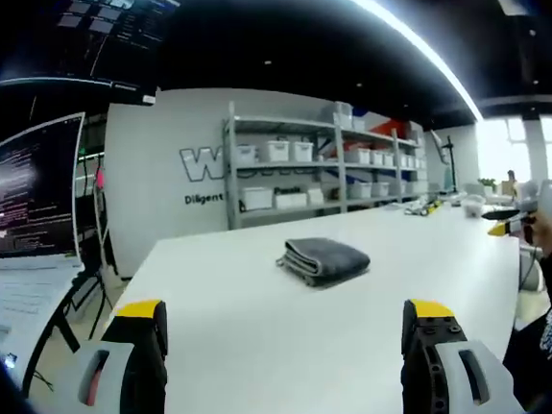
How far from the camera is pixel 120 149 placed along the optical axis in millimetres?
2052

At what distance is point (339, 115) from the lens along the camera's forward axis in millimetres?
2814

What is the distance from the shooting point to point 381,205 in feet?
12.928

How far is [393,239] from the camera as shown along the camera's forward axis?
2.233ft

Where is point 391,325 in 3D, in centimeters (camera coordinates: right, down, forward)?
(17.7, 18.2, 23.9)

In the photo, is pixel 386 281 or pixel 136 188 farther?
pixel 136 188

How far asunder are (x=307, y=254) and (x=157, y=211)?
8.353ft

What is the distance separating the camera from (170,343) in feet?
0.760

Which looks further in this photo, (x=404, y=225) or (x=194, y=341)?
(x=404, y=225)

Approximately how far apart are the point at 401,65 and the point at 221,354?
382.9 centimetres

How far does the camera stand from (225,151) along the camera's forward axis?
2.777 meters

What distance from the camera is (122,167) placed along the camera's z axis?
209.3cm

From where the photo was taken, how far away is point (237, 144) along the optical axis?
2825 millimetres

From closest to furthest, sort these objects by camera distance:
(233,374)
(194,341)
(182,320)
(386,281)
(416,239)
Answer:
(233,374) < (194,341) < (182,320) < (386,281) < (416,239)

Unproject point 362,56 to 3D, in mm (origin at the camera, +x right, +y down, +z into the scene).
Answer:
(1234, -2216, 2167)

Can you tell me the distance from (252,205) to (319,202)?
1.009 m

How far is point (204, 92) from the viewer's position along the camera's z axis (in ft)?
8.465

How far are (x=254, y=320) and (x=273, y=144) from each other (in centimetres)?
223.2

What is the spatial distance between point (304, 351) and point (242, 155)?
2.381 metres

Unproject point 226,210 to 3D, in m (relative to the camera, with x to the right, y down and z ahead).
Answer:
(-0.714, 0.053, 2.858)

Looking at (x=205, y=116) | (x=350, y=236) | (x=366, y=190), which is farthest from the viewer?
(x=366, y=190)

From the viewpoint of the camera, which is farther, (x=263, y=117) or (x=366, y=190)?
(x=366, y=190)

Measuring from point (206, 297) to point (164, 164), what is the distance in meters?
2.561
